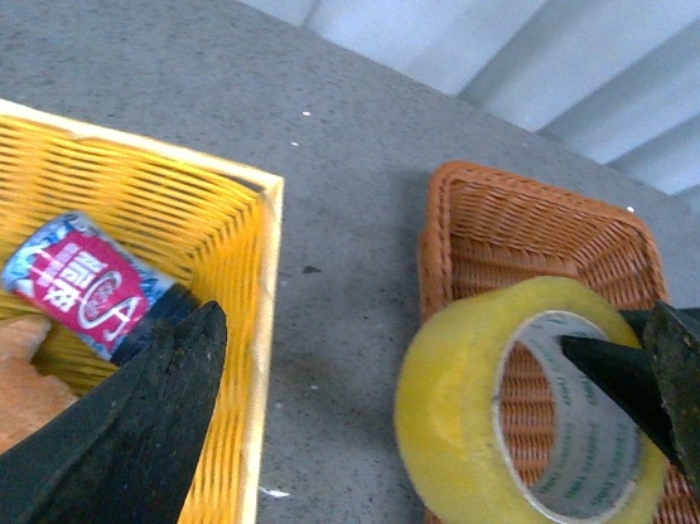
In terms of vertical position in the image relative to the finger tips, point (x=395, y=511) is further down.
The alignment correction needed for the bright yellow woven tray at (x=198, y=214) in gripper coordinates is 0.116 metres left and 0.069 metres down.
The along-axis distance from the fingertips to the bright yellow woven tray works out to 0.174 metres.
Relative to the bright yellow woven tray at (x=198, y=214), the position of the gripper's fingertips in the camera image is lower.
